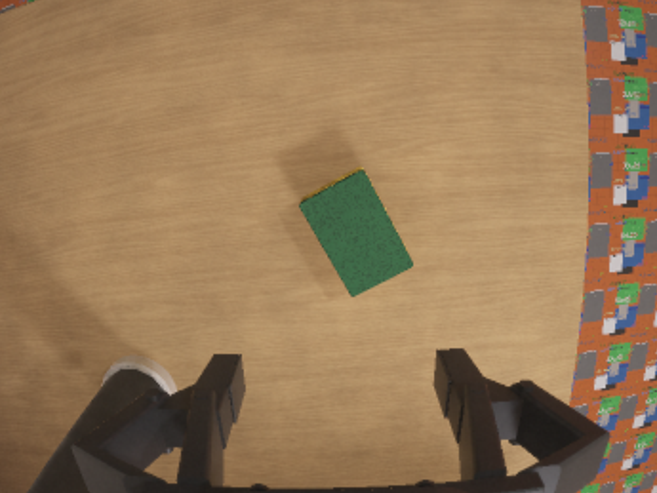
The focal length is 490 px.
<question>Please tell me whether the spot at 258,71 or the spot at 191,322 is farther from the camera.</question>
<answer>The more distant is the spot at 191,322.</answer>
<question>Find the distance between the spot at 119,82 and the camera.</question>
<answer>17 inches, roughly.</answer>
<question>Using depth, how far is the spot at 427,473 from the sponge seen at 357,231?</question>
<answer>That's roughly 13 inches.</answer>
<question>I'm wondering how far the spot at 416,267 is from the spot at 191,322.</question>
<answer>My estimate is 10 inches.</answer>
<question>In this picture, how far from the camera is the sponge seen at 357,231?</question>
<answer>17 inches from the camera.</answer>
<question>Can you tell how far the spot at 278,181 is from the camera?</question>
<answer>It's about 18 inches away.</answer>
